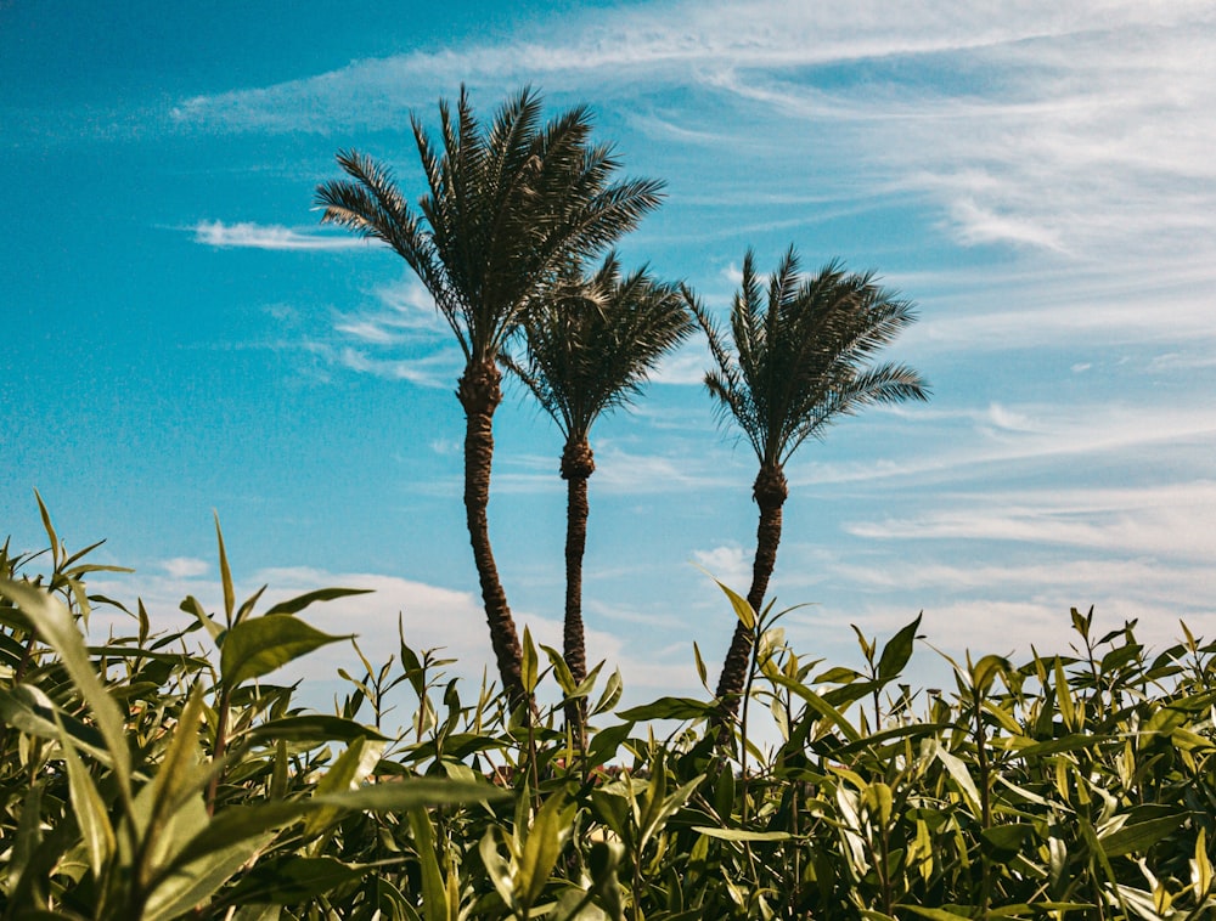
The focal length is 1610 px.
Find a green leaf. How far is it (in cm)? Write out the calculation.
Pixel: (412, 795)
Endpoints: (315, 800), (507, 790)
Apparent size = sqrt((507 - 315)^2 + (800 - 790)^2) = 192 px
True size ≈ 10.5 cm
Distance = focal length * true size / apparent size = 1610 * 10.5 / 192 = 88.0 cm
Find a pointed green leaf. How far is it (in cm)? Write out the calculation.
Pixel: (88, 809)
Endpoints: (61, 728), (101, 877)
Apparent size = sqrt((101 - 61)^2 + (877 - 728)^2) = 154 px
True size ≈ 9.3 cm
Distance = focal length * true size / apparent size = 1610 * 9.3 / 154 = 97.2 cm
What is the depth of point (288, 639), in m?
1.007
